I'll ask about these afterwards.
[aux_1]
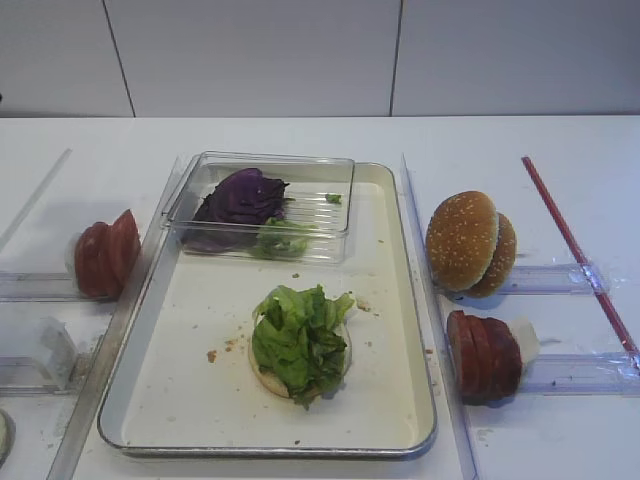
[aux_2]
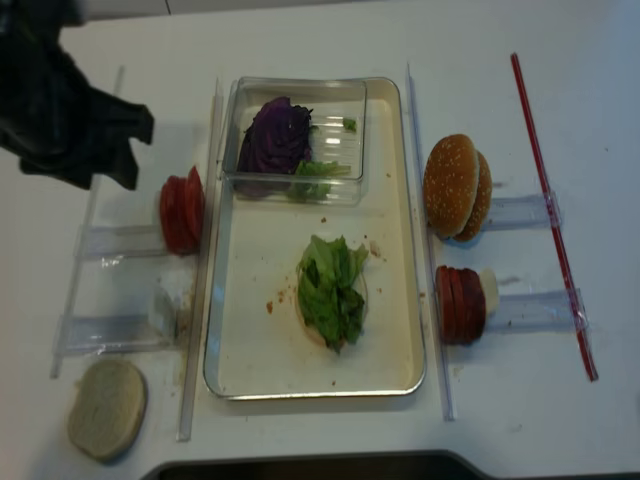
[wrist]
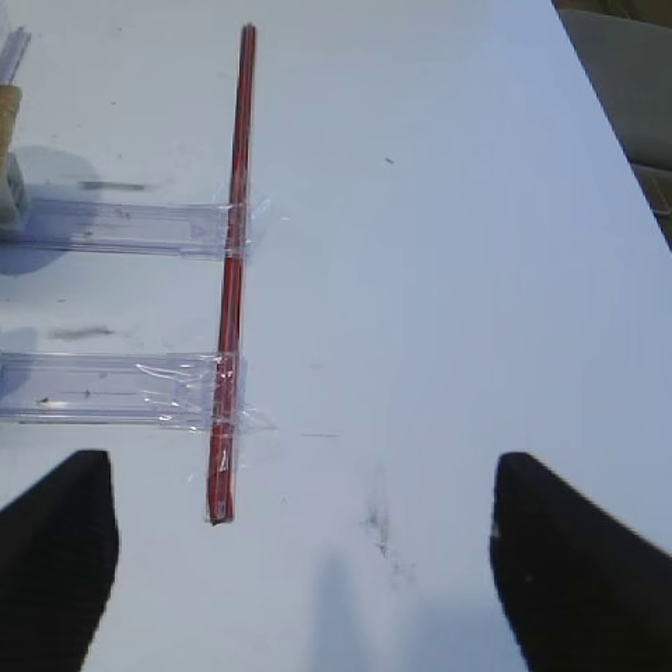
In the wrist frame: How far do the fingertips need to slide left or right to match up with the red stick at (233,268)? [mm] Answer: left by 36 mm
